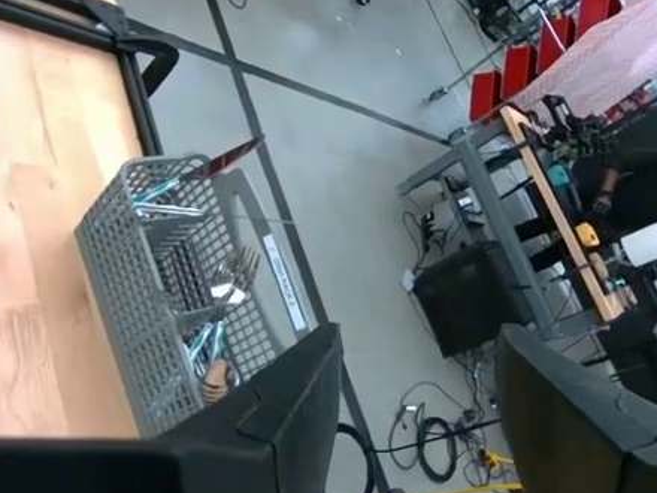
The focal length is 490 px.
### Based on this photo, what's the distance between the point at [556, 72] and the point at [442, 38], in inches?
roughly 82.1 in

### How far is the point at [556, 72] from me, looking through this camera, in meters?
3.372 m, roughly.

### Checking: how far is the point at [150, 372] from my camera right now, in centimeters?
Looks like 48.3 cm.

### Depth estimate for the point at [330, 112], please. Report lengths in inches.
Somewhere near 111.9 in.

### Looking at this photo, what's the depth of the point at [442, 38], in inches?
Somewhere near 203.2 in.

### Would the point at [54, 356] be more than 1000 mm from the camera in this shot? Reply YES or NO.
NO.

